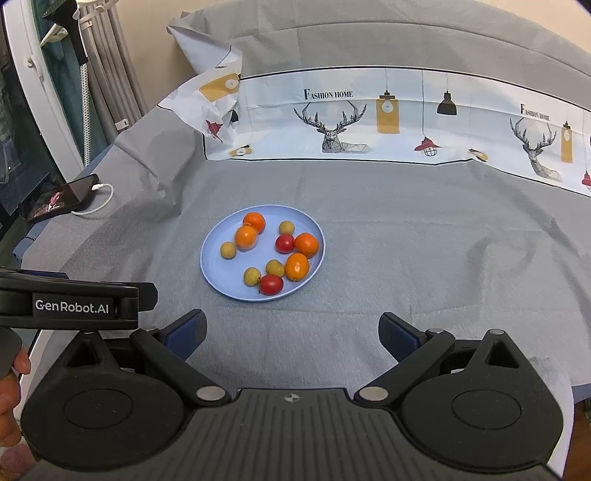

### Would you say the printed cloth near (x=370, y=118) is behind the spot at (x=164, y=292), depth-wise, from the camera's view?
yes

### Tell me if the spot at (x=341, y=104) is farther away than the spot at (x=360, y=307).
yes

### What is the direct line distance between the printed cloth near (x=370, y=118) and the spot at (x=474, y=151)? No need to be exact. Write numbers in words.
twenty-nine centimetres

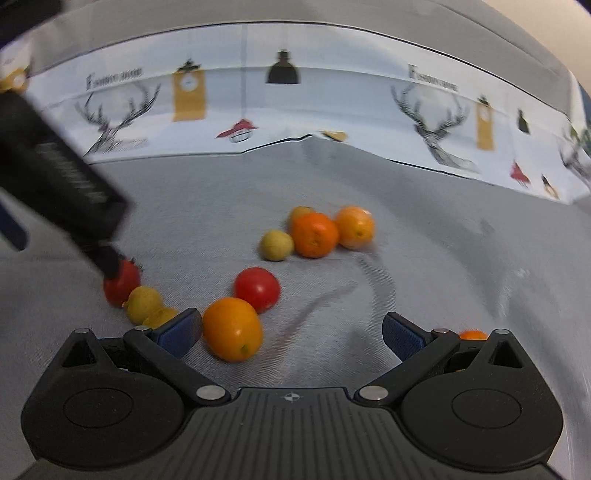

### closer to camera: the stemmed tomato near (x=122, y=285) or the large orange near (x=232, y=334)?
the large orange

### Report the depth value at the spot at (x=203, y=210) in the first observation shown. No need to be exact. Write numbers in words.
fifty-three centimetres

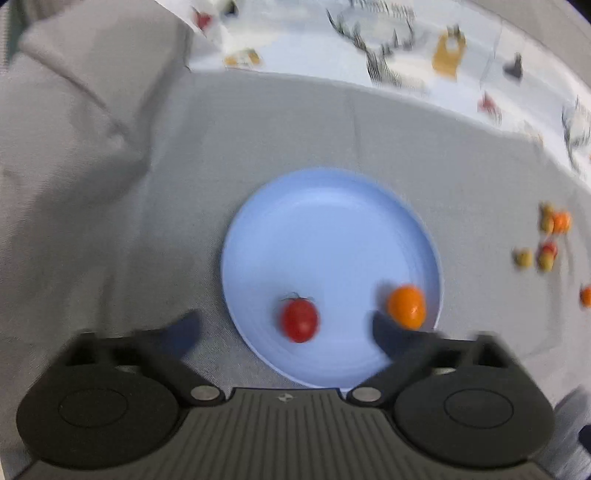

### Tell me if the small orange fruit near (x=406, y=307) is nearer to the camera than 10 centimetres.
no

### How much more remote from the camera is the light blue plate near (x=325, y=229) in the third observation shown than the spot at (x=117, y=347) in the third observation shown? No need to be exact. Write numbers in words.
seventeen centimetres

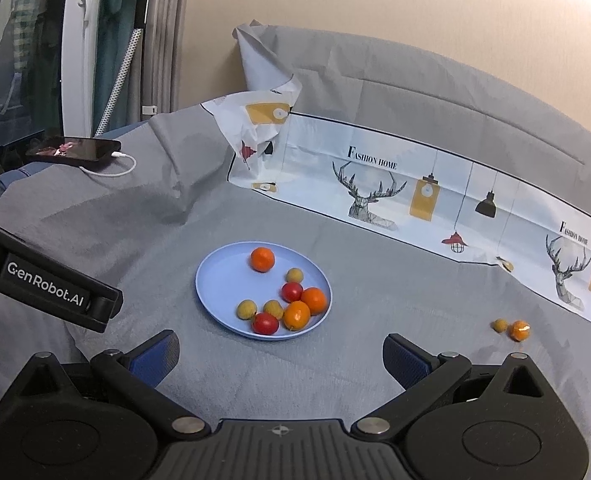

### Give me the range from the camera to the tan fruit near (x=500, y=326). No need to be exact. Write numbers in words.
forty-six centimetres

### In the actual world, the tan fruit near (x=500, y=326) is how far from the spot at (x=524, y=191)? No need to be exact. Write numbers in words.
thirty-eight centimetres

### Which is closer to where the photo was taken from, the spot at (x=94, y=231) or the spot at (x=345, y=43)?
the spot at (x=94, y=231)

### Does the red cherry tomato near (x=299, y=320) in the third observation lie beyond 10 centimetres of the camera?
yes

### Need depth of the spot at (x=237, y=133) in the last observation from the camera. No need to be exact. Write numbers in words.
sixty-seven centimetres

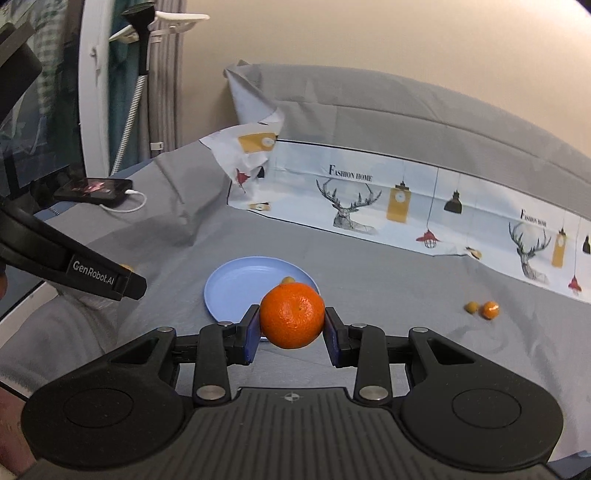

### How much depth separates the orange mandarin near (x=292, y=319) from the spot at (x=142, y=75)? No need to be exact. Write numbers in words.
fifty-three centimetres

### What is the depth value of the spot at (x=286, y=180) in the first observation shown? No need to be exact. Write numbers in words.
fifty-seven centimetres

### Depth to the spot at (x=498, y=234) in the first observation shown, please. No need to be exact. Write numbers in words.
forty centimetres

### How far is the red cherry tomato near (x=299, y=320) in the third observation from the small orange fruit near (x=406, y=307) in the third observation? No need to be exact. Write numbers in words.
nine centimetres

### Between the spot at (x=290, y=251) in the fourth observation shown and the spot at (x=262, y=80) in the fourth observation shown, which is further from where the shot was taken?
the spot at (x=262, y=80) in the fourth observation shown

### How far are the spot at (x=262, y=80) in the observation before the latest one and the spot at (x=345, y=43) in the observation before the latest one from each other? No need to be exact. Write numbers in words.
twenty-three centimetres

